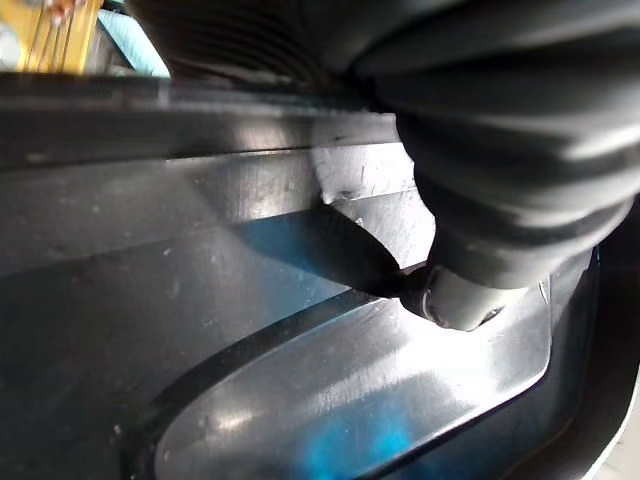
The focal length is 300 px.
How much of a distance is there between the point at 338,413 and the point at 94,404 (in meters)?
0.073

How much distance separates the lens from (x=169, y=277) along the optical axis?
7.6 cm

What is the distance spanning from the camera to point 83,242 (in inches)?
2.63

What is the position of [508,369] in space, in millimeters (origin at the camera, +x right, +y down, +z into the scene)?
(85, 57, 146)

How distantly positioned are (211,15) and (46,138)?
4.4cm

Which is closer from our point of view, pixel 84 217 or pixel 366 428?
pixel 84 217

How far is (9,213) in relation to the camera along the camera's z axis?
0.197 feet

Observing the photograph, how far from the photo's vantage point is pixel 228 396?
9.1cm

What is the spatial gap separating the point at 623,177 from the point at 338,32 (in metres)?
0.049

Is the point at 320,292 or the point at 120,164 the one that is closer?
the point at 120,164

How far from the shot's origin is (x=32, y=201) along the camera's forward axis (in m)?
0.061

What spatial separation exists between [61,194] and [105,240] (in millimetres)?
12

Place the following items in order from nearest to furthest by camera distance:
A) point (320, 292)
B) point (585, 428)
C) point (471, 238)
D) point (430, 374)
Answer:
point (471, 238) → point (320, 292) → point (430, 374) → point (585, 428)

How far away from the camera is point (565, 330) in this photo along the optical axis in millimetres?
166

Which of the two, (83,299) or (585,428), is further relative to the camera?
(585,428)

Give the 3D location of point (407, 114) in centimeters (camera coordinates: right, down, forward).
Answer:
(1.6, -2.7, 6.1)

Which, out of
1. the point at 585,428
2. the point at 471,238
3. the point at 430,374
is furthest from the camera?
the point at 585,428

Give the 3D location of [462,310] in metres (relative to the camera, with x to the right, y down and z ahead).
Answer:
(0.036, 0.016, 0.083)

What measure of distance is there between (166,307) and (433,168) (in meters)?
0.072

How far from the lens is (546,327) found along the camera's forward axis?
0.155 meters

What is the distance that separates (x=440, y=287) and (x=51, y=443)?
0.106 meters

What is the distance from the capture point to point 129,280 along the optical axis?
7.3 centimetres

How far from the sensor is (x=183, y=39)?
79mm
